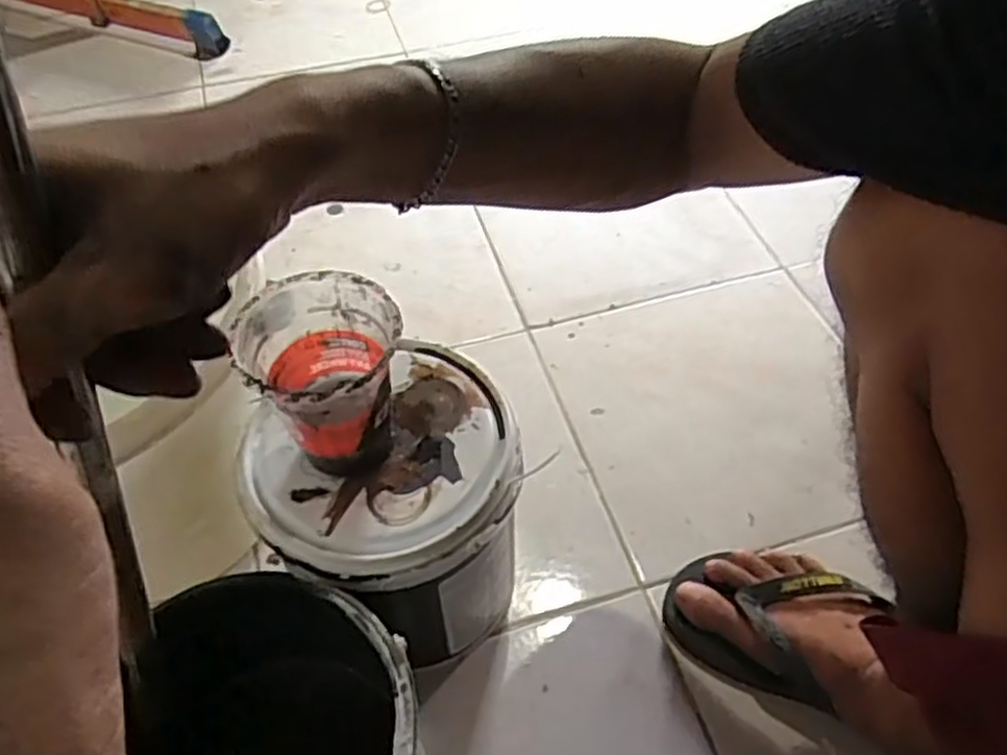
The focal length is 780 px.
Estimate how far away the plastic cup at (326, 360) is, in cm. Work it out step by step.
Edges: (326, 269), (327, 474)
True span ≈ 12.3 cm
Span in pixels = √((327 − 326)² + (474 − 269)²) = 205 px
Depth = focal length × true span / span in pixels = 780 × 12.3 / 205 = 46.8 cm
